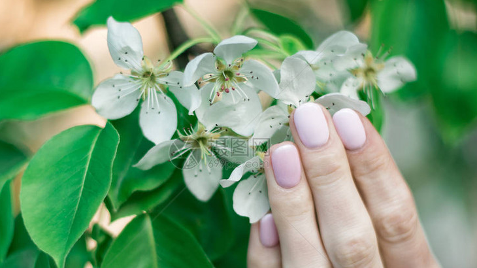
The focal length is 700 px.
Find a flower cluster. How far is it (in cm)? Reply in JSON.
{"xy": [238, 104], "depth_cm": 20.3}
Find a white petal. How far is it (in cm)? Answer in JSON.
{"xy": [230, 111], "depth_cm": 20.2}
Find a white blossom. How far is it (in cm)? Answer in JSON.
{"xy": [142, 86], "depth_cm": 21.3}
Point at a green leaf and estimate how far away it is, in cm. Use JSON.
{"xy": [67, 187], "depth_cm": 19.1}
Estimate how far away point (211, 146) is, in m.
0.21
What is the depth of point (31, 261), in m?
0.22
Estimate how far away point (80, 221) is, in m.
0.18
